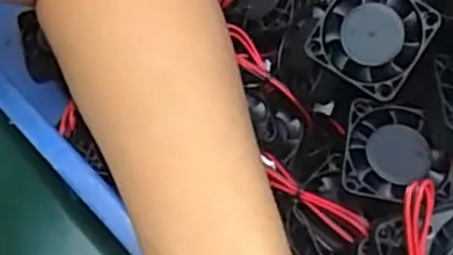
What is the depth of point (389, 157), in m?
0.249
